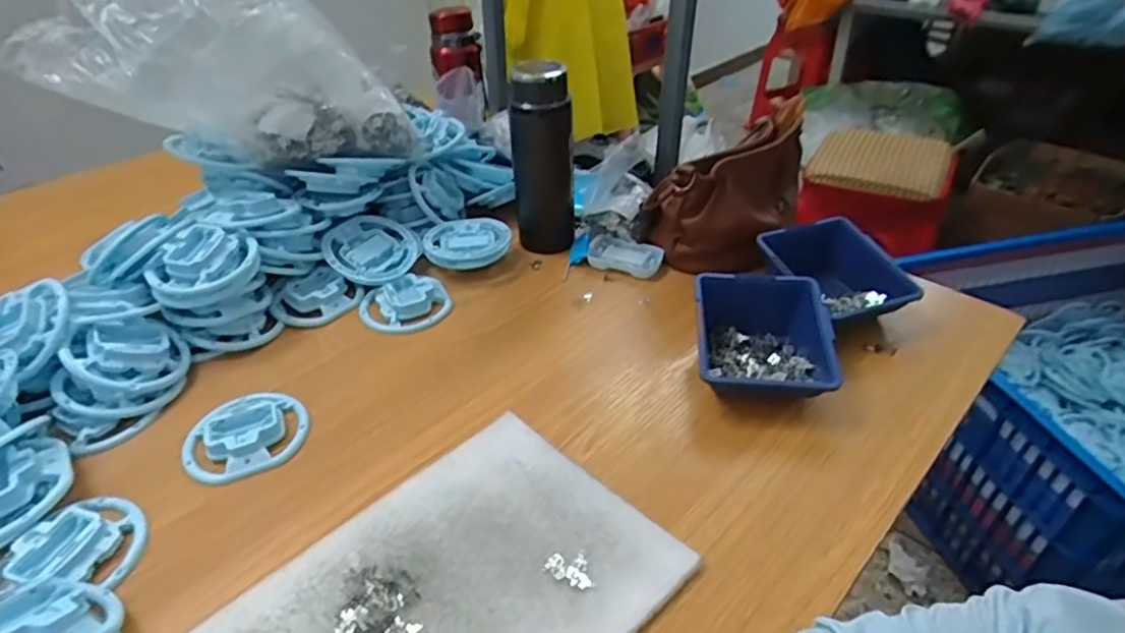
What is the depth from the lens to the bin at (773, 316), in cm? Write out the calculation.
Edges: (697, 334), (835, 334)
Physical size across the view ≈ 13.2 cm
Apparent size = 835 − 697 = 138 px
Focal length ≈ 630 px
Depth = focal length × physical size / apparent size = 630 × 13.2 / 138 = 60.3 cm
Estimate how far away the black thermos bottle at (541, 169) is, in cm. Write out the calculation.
Edges: (538, 60), (544, 254)
Physical size across the view ≈ 23.8 cm
Apparent size = √((544 − 538)² + (254 − 60)²) = 194 px
Depth = focal length × physical size / apparent size = 630 × 23.8 / 194 = 77.3 cm
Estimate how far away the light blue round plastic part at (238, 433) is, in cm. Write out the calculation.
Edges: (181, 461), (310, 415)
Physical size across the view ≈ 12.3 cm
Apparent size = √((310 − 181)² + (461 − 415)²) = 137 px
Depth = focal length × physical size / apparent size = 630 × 12.3 / 137 = 56.6 cm
